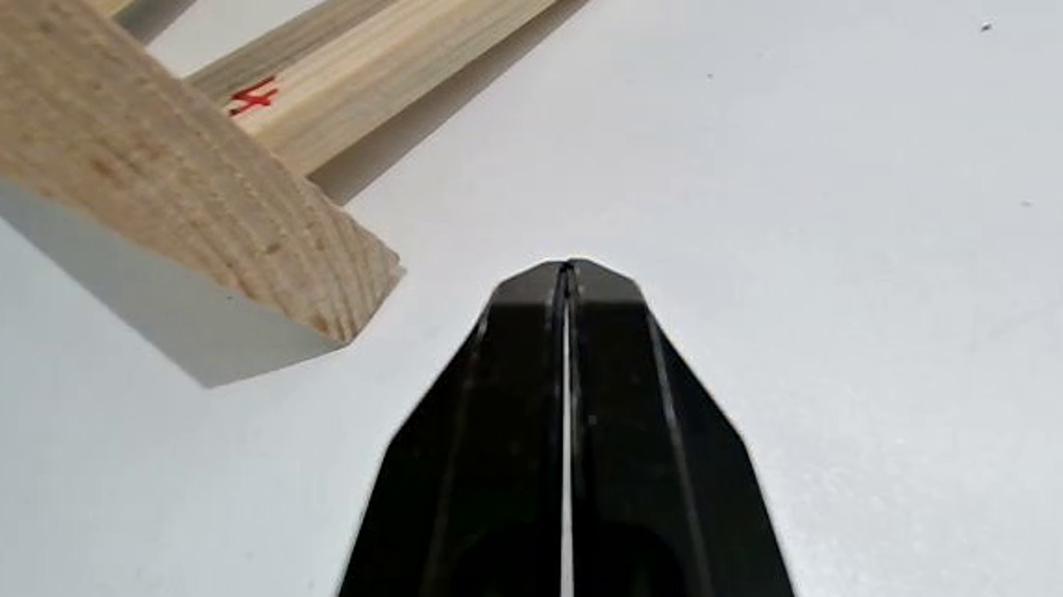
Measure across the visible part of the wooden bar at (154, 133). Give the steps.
Actual span ≈ 2.4 cm
Endpoints: (89, 214), (191, 89)
Span in pixels = √((191 - 89)² + (214 - 89)²) = 161 px
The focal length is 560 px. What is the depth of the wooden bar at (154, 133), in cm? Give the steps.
Depth = focal length × actual span / span in pixels = 560 × 2.4 / 161 = 8.3 cm
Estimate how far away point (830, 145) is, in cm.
14.1
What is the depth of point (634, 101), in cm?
16.3
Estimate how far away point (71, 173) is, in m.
0.081
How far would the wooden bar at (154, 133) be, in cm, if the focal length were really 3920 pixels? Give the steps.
Depth = focal length × actual span / span in pixels = 3920 × 2.4 / 161 = 58.4 cm
